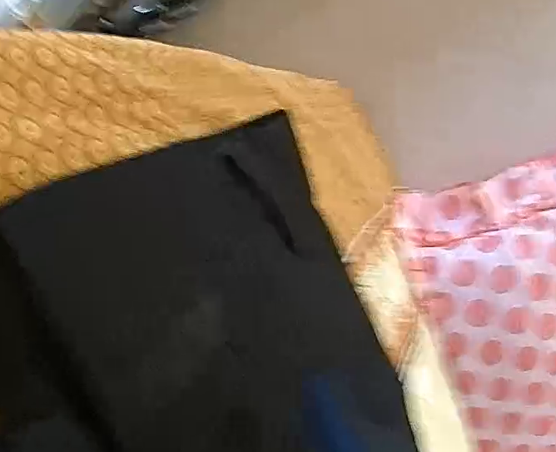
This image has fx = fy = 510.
Seen from the camera, of pixel (351, 305) and pixel (179, 424) the further one is pixel (351, 305).
Straight-line distance, pixel (351, 305) to pixel (174, 385): 14.4 centimeters.
The camera depth at pixel (176, 435) is 11.6 centimeters.
